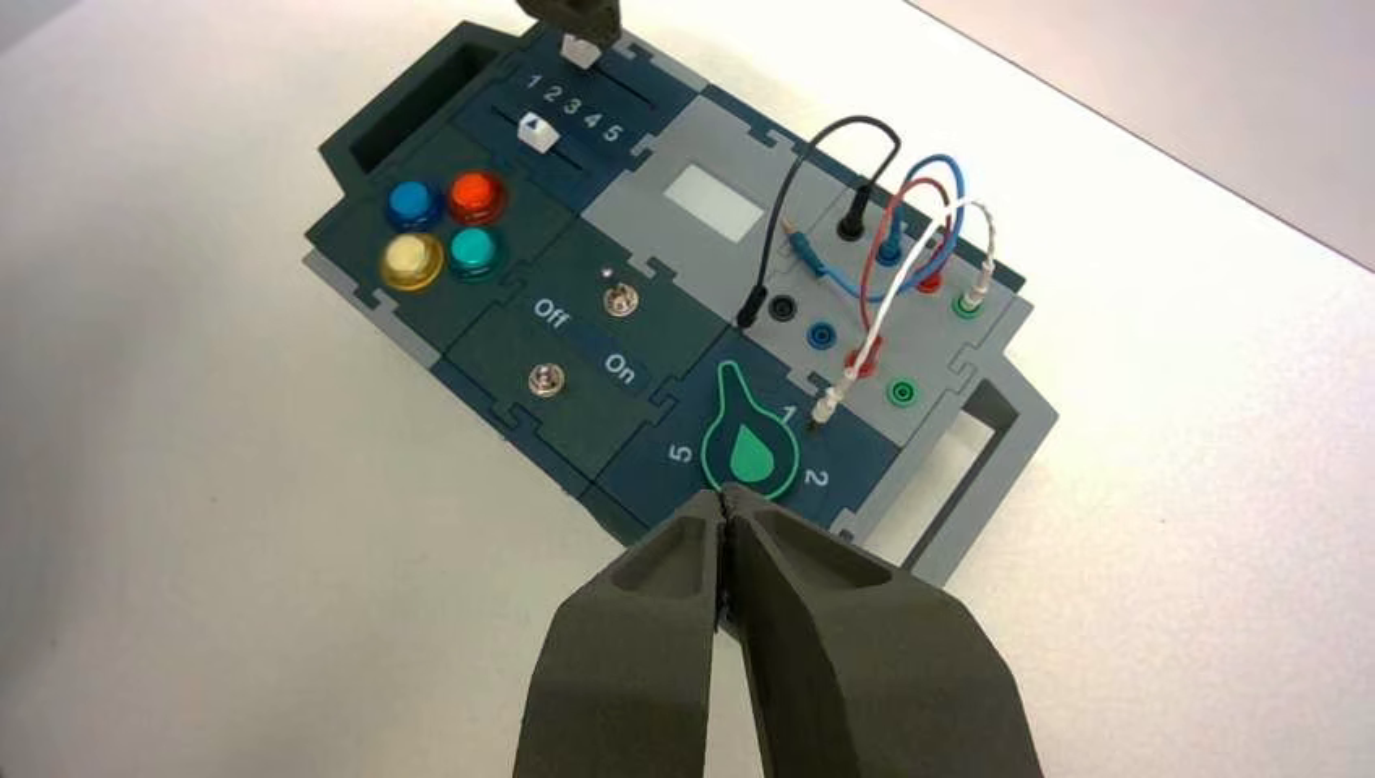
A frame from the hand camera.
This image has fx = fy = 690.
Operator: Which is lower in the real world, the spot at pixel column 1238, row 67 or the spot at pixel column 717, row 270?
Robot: the spot at pixel column 1238, row 67
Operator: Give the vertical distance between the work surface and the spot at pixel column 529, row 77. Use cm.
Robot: 8.8 centimeters
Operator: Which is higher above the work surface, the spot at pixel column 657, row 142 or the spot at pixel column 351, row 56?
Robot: the spot at pixel column 657, row 142
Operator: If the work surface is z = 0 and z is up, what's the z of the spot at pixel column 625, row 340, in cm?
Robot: 8.6 centimeters
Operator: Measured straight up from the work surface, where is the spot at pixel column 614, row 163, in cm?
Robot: 8.7 centimeters
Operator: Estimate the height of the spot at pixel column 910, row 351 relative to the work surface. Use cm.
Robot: 8.6 centimeters
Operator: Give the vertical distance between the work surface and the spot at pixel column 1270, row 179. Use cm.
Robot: 1.8 centimeters
